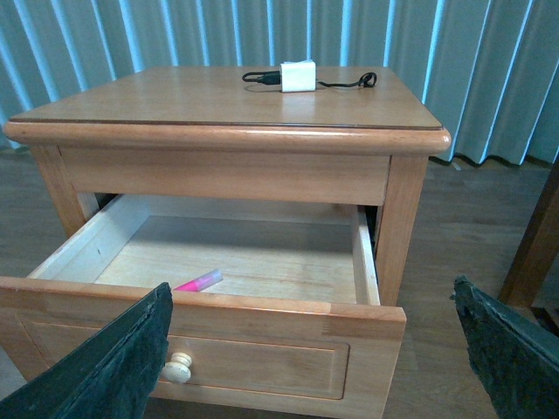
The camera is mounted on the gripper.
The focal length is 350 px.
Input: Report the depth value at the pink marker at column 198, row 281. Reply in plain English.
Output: About 43.6 centimeters.
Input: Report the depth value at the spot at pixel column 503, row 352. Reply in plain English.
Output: The camera is 8.0 centimeters from the spot at pixel column 503, row 352.
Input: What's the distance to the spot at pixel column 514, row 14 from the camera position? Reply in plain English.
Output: The camera is 114.4 centimeters from the spot at pixel column 514, row 14.
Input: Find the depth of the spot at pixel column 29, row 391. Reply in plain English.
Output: 6.0 centimeters from the camera.
